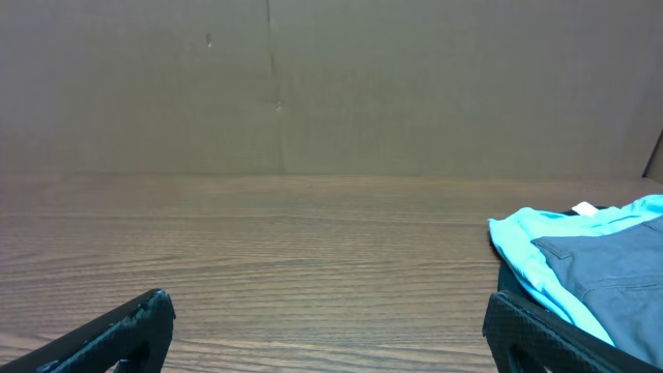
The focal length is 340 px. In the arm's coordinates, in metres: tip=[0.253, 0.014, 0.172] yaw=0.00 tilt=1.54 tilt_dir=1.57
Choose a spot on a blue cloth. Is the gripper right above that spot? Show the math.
Blue cloth: pixel (532, 224)
Spot straight below the gripper: below the picture
Gap right in the picture ≈ 0.266 m
Gap up in the picture ≈ 0.306 m
Picture right, in the arm's axes = (cos(yaw), sin(yaw)) = (cos(0.00), sin(0.00)) = (1.000, 0.000)
Picture up, in the arm's axes = (-sin(yaw), cos(yaw)) = (0.000, 1.000)
Move = gap right × picture right + gap up × picture up = 0.266 × (1.000, 0.000) + 0.306 × (0.000, 1.000) = (0.266, 0.306) m
Target = tip + move = (0.253, 0.014) + (0.266, 0.306) = (0.519, 0.320) m
Length of the move = √(0.266² + 0.306²) = 0.405 m
Lined up (within 0.02 m)? 0.405 ≥ 0.02, so no
